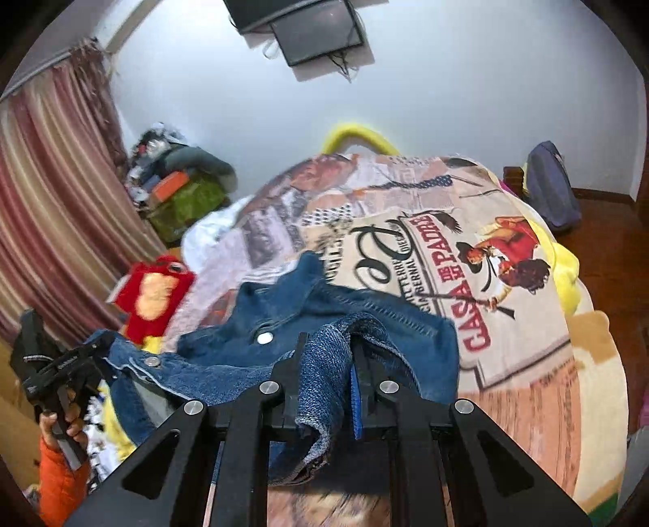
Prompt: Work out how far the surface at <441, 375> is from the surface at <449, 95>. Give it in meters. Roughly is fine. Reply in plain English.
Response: Estimated: 1.29 meters.

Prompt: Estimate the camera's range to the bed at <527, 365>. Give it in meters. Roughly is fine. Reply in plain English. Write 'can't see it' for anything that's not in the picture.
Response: The bed at <527, 365> sits about 0.21 meters away.

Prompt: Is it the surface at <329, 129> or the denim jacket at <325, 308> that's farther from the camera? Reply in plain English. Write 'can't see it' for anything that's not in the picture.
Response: The surface at <329, 129>, by depth.

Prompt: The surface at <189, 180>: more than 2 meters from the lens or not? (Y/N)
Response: N.

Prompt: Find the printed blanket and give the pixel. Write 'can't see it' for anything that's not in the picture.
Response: <507, 324>

